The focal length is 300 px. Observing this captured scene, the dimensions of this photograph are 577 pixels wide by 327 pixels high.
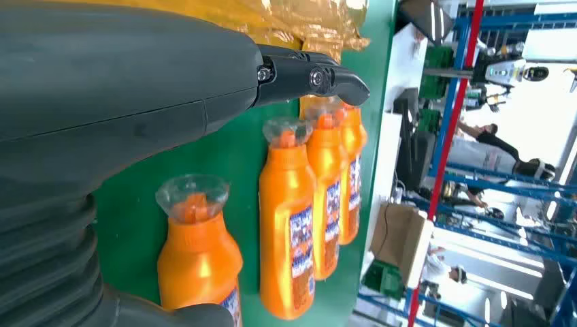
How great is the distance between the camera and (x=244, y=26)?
0.304 m

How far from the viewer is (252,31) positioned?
31.5cm

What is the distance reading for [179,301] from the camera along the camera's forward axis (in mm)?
247

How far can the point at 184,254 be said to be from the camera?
0.813 feet

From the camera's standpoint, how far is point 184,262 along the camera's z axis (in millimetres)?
247
